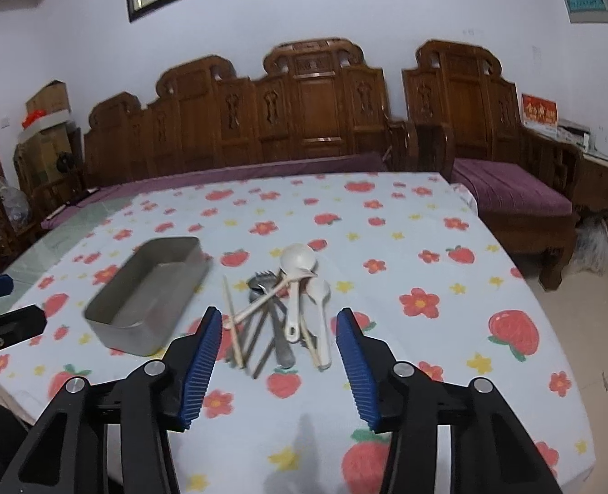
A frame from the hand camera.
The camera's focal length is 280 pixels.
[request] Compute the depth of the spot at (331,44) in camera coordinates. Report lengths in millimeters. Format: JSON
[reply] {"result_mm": 1154}
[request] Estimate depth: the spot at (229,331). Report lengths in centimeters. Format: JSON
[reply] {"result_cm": 32.9}
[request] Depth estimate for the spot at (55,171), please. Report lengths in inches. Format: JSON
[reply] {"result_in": 54.0}
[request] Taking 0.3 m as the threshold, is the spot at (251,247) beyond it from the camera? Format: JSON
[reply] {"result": true}
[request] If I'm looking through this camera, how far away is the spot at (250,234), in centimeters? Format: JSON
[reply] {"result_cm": 53.5}
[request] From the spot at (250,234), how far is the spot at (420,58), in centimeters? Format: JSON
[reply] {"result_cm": 132.5}
